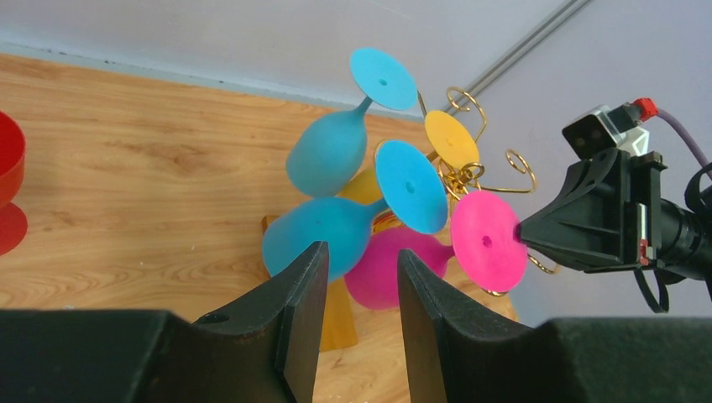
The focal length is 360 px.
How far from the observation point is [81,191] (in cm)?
44.4

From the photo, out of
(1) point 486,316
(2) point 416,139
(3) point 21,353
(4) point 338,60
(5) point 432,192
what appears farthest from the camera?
(2) point 416,139

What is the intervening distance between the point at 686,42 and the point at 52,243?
3.369 feet

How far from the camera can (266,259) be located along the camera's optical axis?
35.8 cm

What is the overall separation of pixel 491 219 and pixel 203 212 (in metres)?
0.415

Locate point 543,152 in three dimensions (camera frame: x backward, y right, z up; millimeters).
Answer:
(-856, 430, 126)

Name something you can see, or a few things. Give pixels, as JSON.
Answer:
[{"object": "red glass", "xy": [8, 159]}]

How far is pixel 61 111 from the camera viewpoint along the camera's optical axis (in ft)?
1.553

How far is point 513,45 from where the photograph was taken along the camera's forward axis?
87.0 cm

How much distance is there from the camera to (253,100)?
2.232 feet

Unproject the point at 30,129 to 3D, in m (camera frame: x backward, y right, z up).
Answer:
(-0.443, -0.410, 0.093)

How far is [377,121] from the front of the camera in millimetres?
885

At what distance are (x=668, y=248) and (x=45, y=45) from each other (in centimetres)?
77.9

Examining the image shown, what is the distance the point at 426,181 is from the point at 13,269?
0.434 metres

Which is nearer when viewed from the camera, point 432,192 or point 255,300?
point 255,300

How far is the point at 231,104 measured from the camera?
64.5 centimetres

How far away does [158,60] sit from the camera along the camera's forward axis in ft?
1.932

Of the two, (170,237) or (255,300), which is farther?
(170,237)
